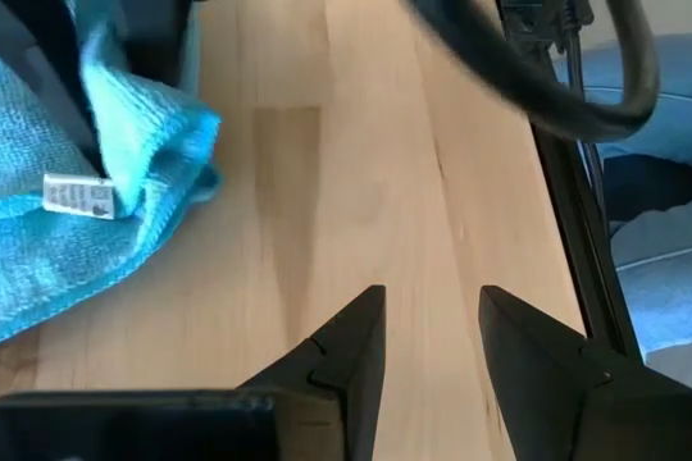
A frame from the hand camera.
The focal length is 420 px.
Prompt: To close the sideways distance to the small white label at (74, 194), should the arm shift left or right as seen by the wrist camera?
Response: left

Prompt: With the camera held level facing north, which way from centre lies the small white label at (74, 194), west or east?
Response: west

